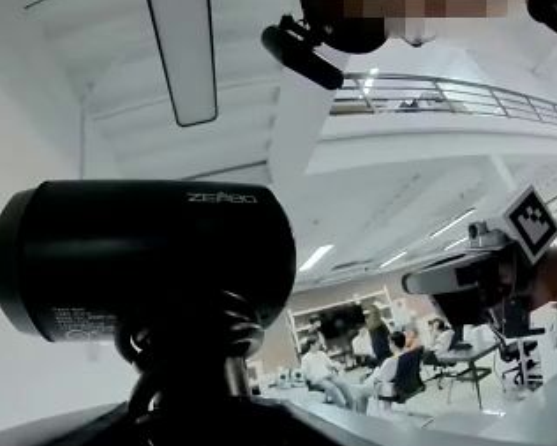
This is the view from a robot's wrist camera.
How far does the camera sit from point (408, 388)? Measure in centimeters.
252.9 centimeters

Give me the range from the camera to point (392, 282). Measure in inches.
268.0 inches

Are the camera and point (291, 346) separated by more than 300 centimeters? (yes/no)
yes

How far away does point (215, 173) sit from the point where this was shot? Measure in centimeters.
194.9 centimeters

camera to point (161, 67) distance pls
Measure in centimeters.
108.2 centimeters

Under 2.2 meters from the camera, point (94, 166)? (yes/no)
yes

